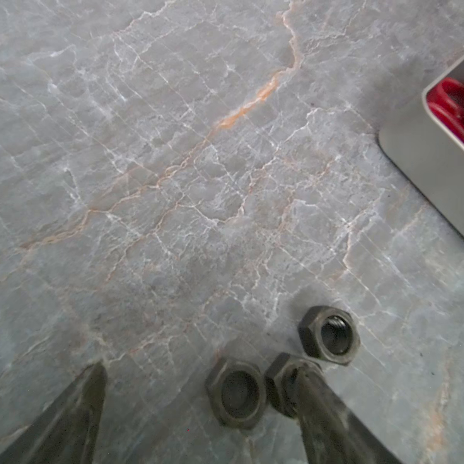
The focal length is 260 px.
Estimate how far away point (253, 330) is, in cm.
11.5
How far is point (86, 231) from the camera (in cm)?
11.7
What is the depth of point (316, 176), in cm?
14.6
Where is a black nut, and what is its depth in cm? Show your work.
Pixel: (236, 389)
Endpoints: (205, 384), (266, 402)
Apparent span = sqrt((266 - 205)**2 + (402 - 384)**2) = 64 px
True span ~ 2.3 cm
Depth = focal length * true span / apparent span = 260 * 2.3 / 64 = 9.3 cm
